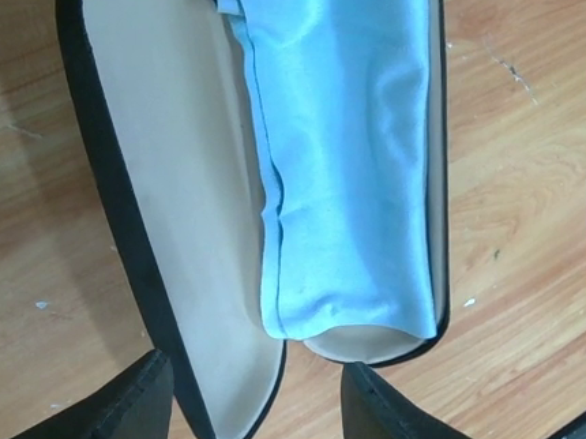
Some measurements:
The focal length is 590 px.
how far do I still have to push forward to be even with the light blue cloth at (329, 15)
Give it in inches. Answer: 3.6 in
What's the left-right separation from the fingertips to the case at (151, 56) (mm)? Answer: 28 mm to the left
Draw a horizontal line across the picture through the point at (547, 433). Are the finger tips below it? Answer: nope
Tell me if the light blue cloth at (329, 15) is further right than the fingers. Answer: yep
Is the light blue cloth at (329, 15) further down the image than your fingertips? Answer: nope
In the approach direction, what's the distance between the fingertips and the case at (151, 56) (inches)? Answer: 2.6 in
